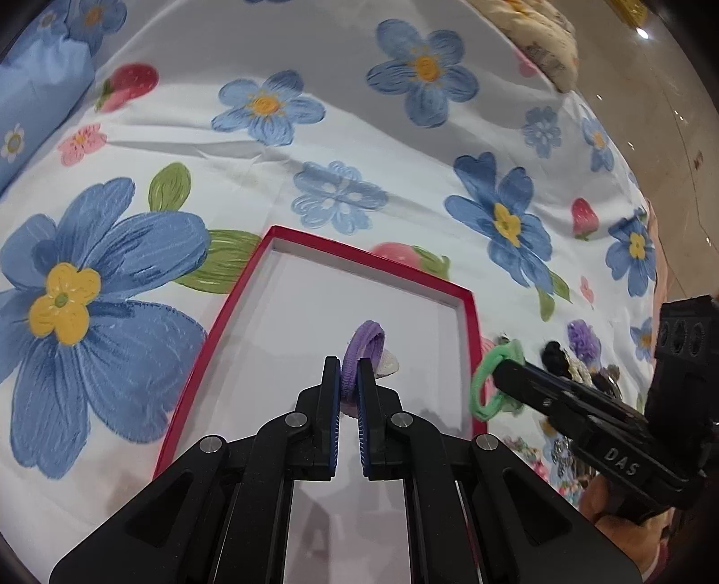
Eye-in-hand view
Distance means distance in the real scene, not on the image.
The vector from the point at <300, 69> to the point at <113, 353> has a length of 15.2 inches.
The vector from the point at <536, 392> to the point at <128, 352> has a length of 10.2 inches.
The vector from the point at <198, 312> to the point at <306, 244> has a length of 4.7 inches.
